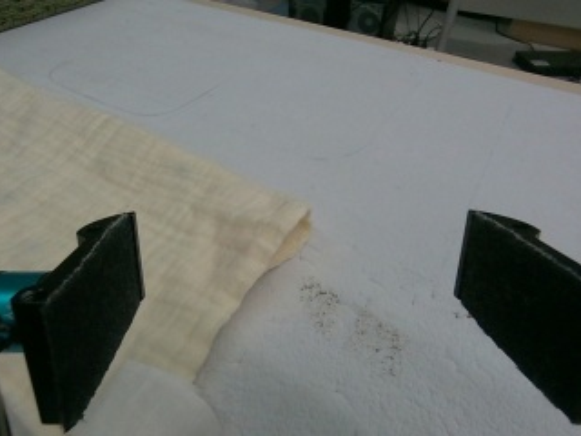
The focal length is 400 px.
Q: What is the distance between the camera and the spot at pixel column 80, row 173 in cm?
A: Depth: 23.0 cm.
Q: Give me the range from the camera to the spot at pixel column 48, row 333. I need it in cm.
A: 6.0 cm.
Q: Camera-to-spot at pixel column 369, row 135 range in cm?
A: 27.5 cm, roughly.
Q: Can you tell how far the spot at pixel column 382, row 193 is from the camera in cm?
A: 23.2 cm or so.
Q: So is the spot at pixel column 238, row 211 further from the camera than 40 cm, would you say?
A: No.
